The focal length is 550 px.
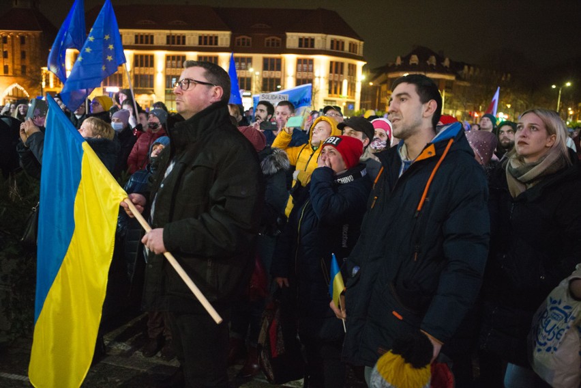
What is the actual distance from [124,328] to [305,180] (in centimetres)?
242

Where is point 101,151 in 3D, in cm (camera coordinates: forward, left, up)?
(523, 179, 40)

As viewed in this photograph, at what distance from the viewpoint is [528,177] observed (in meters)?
3.24

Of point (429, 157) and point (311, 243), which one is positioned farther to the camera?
point (311, 243)

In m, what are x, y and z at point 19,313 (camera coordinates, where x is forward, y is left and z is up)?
(4.81, 2.37, -1.05)

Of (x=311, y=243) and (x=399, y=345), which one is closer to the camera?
(x=399, y=345)

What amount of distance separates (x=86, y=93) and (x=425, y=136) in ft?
18.9

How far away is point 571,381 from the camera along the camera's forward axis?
8.88 ft

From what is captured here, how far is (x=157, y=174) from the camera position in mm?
3307

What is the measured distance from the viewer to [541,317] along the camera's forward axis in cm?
293

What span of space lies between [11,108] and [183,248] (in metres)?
9.38

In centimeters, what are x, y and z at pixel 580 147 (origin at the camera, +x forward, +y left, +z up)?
(788, -415, 67)

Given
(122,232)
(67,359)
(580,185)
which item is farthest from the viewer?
(122,232)

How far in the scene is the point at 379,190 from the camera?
288 centimetres

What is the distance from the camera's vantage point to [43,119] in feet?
20.8

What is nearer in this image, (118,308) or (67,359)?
(67,359)

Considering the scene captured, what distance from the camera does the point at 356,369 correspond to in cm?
376

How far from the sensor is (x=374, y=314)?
271 centimetres

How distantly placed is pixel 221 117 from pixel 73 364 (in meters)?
1.87

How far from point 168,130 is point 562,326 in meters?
2.33

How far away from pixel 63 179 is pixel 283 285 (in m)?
1.76

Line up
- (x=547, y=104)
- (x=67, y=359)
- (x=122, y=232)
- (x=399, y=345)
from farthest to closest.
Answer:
(x=547, y=104)
(x=122, y=232)
(x=67, y=359)
(x=399, y=345)

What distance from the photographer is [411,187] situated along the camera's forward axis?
2.64 meters
